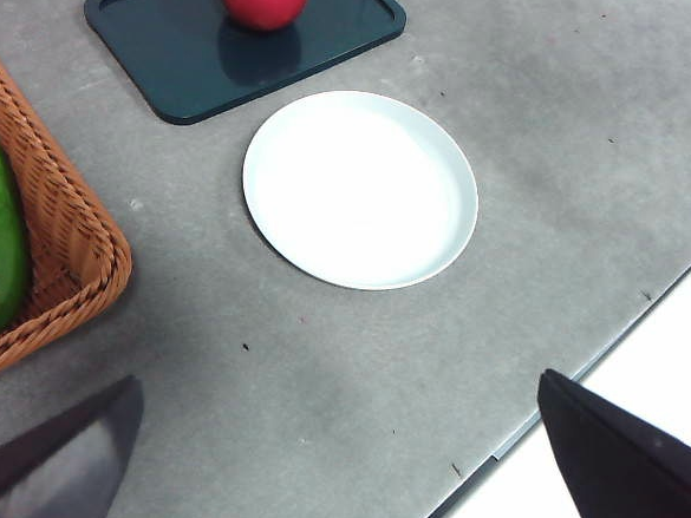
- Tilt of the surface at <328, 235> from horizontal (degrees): 1
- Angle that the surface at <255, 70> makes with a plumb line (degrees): 89
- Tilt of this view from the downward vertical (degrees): 29
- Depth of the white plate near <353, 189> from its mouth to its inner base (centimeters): 1.4
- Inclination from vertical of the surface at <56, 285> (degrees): 86
